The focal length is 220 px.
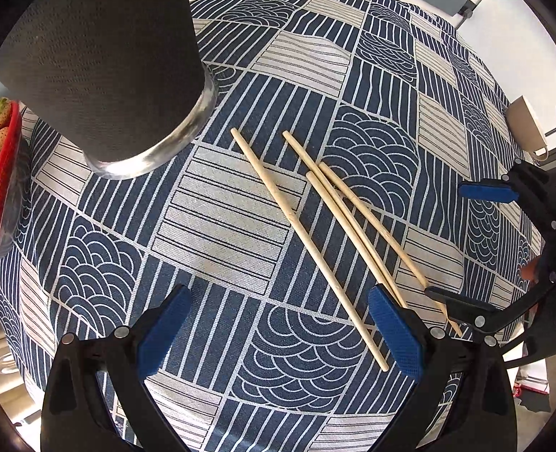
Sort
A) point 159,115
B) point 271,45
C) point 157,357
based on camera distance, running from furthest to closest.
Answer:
point 271,45 > point 159,115 > point 157,357

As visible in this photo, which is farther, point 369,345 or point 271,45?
point 271,45

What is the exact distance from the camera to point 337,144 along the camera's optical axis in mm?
137

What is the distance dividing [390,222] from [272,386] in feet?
0.424

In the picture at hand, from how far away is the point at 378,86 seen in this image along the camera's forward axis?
0.150m

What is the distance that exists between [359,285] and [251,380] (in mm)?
89

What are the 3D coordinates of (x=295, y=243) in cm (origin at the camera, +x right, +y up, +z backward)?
(1.0, -1.0, -12.5)

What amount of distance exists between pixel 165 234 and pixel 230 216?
40 millimetres

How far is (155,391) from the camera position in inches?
3.93

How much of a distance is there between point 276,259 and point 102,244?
11.4 cm

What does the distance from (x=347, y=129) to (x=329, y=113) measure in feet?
0.057

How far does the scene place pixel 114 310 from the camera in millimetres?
105

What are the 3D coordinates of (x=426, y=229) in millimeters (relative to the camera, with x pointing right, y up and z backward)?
(109, -3, -136)

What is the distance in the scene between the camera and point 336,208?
126 millimetres

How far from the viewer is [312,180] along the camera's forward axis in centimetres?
12.7

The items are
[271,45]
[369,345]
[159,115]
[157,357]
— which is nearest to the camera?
[157,357]

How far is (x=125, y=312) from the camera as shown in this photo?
107 mm

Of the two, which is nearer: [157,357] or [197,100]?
[157,357]

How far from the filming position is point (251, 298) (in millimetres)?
117

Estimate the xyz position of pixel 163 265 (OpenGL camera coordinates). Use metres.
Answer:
(-0.066, -0.023, -0.114)

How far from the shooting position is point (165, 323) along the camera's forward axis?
0.081 metres

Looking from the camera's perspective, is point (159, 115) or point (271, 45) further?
point (271, 45)
